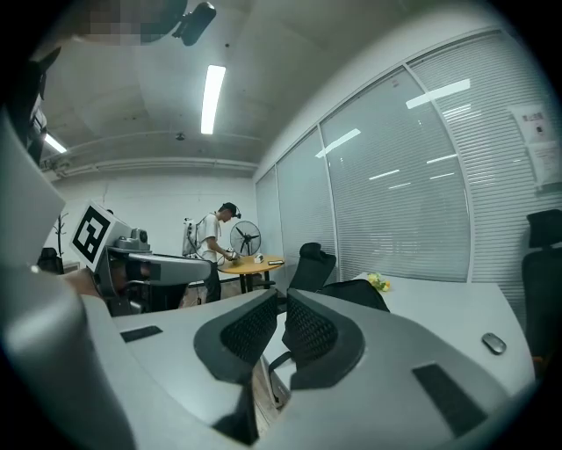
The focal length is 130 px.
Query: What is the depth value of the spot at pixel (168, 175)?
A) 8.0 feet
B) 2.6 feet
C) 4.6 feet
Result: A
Query: The spot at pixel (168, 175) and the spot at pixel (271, 206): distance?
A) 1.8 feet
B) 8.5 feet
C) 3.9 feet
Result: B
Query: What's the depth of the spot at pixel (369, 112) in this frame?
A) 5.0 feet
B) 2.7 feet
Result: B
Query: Does the spot at pixel (255, 140) appear closer to the camera than the spot at pixel (167, 158) in this picture?
A) Yes
B) No
Result: B
